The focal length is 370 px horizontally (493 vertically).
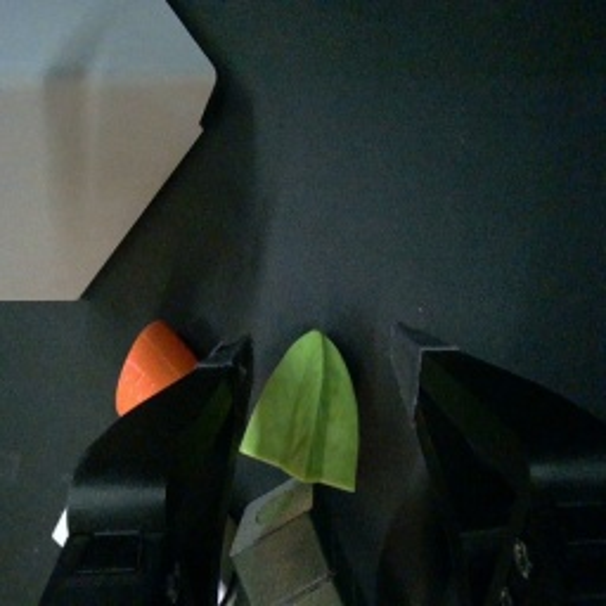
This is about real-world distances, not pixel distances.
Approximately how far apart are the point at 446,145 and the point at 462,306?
5.3cm

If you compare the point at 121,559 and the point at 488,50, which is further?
the point at 488,50

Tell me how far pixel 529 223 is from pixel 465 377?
0.091 m

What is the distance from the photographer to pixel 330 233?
0.164 m

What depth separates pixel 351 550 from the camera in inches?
6.46

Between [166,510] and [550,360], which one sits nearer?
[166,510]

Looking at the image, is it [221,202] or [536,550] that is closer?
[536,550]

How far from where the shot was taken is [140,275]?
171 millimetres

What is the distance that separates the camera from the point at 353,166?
164 millimetres

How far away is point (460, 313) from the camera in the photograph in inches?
6.31

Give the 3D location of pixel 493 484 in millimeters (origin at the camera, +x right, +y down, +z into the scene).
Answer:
(55, 40, 107)

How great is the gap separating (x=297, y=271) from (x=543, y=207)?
10.8 centimetres

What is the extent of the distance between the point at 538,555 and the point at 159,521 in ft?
0.235

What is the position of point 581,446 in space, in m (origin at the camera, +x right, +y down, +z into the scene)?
(0.054, 0.021, 0.072)

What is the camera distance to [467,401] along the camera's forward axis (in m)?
0.092

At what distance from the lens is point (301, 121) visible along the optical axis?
0.543 feet

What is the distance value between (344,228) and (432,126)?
0.165ft

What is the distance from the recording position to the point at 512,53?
0.158 metres

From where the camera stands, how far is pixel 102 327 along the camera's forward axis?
0.566 ft

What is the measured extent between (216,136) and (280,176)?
3.3 centimetres

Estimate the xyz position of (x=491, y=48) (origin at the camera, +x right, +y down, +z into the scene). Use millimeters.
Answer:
(80, -82, 159)
